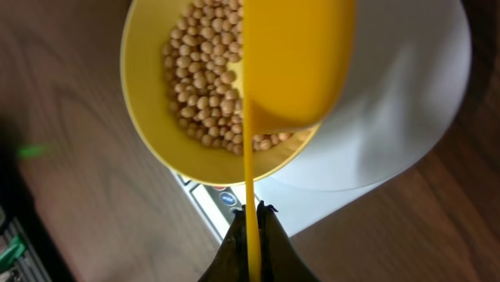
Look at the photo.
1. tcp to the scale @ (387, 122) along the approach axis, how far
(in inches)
Moving straight along its axis, the tool tip reaches the level of the scale @ (387, 122) after 2.2 in.
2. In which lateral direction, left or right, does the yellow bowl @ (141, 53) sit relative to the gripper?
With respect to the fingers, the yellow bowl @ (141, 53) is located on the left.
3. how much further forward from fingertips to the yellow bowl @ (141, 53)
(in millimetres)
The forward distance from the fingertips along the gripper's pointing direction to the yellow bowl @ (141, 53) is 85 mm.
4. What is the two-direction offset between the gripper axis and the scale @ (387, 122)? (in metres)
To line the gripper up with the scale @ (387, 122) in its own frame, it should move 0.074 m right and 0.024 m up.
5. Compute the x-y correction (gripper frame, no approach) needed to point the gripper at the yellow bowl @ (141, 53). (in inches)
Aligning the claw with the yellow bowl @ (141, 53) in the gripper frame takes 2.5 in left and 2.2 in up.
